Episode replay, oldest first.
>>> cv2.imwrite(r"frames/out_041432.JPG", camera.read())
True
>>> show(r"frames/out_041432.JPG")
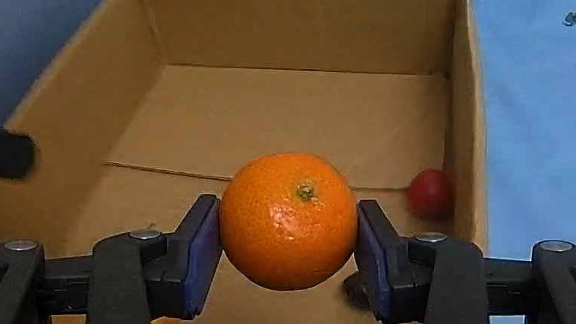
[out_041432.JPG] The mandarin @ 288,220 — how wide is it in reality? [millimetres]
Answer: Around 31 mm.
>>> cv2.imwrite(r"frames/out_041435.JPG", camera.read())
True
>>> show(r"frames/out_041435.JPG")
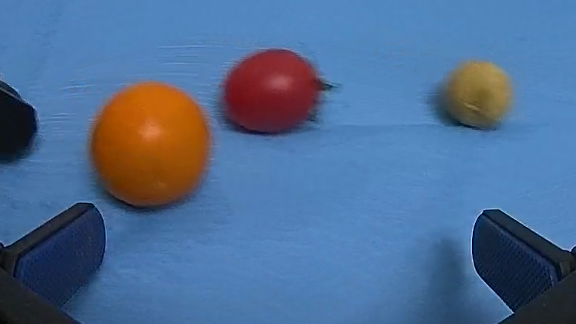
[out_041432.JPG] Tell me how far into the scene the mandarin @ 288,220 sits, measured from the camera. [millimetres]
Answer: Around 117 mm.
